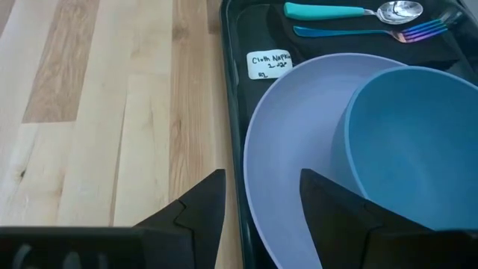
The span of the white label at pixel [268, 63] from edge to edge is 5.1 cm.
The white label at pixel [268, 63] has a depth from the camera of 27.0 cm.
